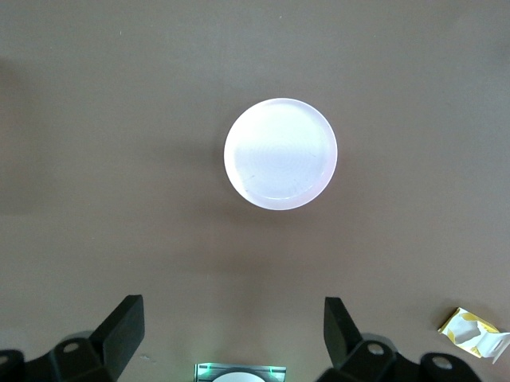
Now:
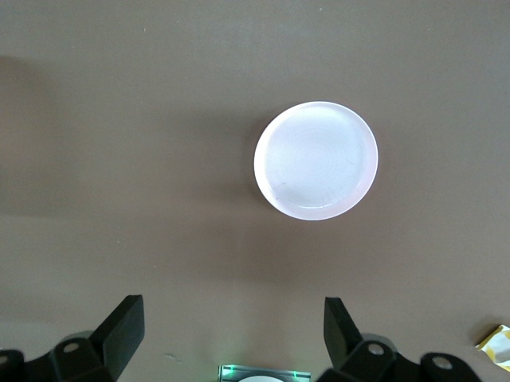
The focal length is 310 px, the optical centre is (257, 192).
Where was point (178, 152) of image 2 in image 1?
[153, 147]
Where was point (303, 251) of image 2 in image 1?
[273, 242]
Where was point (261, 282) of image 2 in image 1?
[235, 275]
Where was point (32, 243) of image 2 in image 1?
[3, 243]
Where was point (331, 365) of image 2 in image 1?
on the gripper
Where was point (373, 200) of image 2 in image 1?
[336, 191]
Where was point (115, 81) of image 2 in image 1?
[92, 80]
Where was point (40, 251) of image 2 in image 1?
[11, 250]
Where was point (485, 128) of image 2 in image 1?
[429, 123]
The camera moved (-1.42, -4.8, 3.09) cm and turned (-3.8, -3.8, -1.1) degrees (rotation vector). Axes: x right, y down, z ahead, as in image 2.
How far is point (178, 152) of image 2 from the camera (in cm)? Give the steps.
In image 1: (153, 147)
Lens distortion: small
With the camera's turn undone = (153, 147) rotated by (3.8, 3.8, 1.1) degrees = (175, 125)
Shift in y = 125 - 152 = -27 px
Pixels from centre = 125 - 192 = -67 px
Depth = (focal length * move down - pixels from centre * move ahead) / shift = (310 * (-4.8) - (-67) * 3.09) / (-27) = (-1488 - (-207.03)) / (-27) = -1280.97 / (-27) = 47.4 cm
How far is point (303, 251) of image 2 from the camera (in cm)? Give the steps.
In image 1: (273, 242)
Lens distortion: small
With the camera's turn undone = (273, 242) rotated by (3.8, 3.8, 1.1) degrees = (293, 222)
Shift in y = 222 - 251 = -29 px
Pixels from centre = 222 - 192 = 30 px
Depth = (focal length * move down - pixels from centre * move ahead) / shift = (310 * (-4.8) - 30 * 3.09) / (-29) = (-1488 - 92.7) / (-29) = -1580.7 / (-29) = 54.5 cm
